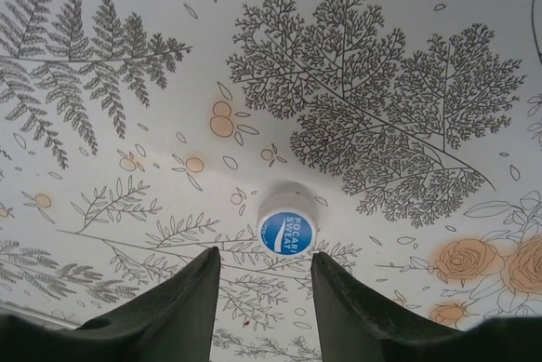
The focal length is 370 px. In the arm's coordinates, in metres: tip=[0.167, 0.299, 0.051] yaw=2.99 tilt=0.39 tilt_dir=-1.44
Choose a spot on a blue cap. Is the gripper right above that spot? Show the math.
Blue cap: at (285, 233)
Going straight down, the gripper lands at: (271, 223)
Error right in the picture: about 0.007 m
Error up in the picture: about -0.005 m
Picture right, in the arm's axes = (cos(yaw), sin(yaw)) = (cos(2.99), sin(2.99)) = (-0.989, 0.151)
Picture up, in the arm's axes = (-sin(yaw), cos(yaw)) = (-0.151, -0.989)
Move = error right * picture right + error up * picture up = 0.007 * (-0.989, 0.151) + (-0.005) * (-0.151, -0.989) = (-0.006, 0.006) m
New position = tip + move = (0.167, 0.299) + (-0.006, 0.006) = (0.161, 0.305) m
Length of the move = sqrt((-0.006)^2 + 0.006^2) = 0.008 m
Lined up (within 0.02 m)? 0.008 < 0.02, so yes
